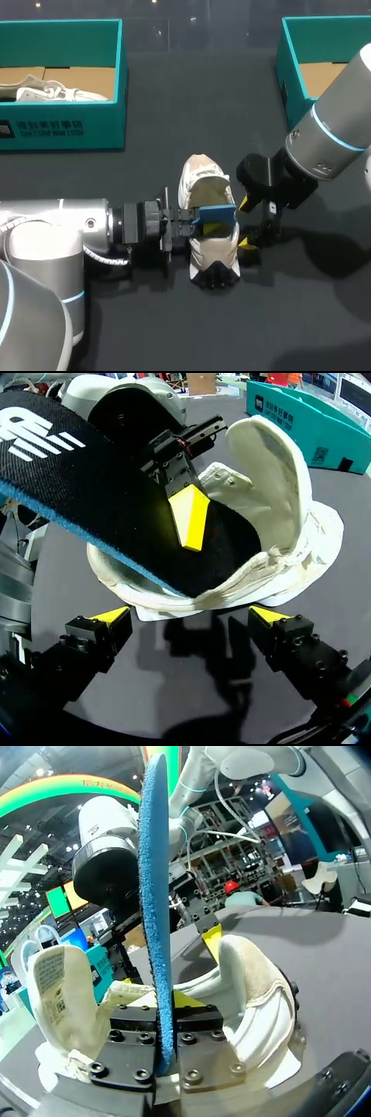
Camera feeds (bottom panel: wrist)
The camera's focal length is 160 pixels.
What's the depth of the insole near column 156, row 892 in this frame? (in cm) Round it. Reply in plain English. The z-distance from the camera to the insole near column 156, row 892 is 6 centimetres.
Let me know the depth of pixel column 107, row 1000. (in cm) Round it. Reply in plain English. Measured from the camera, pixel column 107, row 1000 is 12 centimetres away.
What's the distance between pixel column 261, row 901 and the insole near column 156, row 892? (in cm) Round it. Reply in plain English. The 3D distance between pixel column 261, row 901 and the insole near column 156, row 892 comes to 203 centimetres.
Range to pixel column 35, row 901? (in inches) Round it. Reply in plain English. Pixel column 35, row 901 lies at roughly 199 inches from the camera.
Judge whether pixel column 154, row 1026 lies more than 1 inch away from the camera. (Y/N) Y
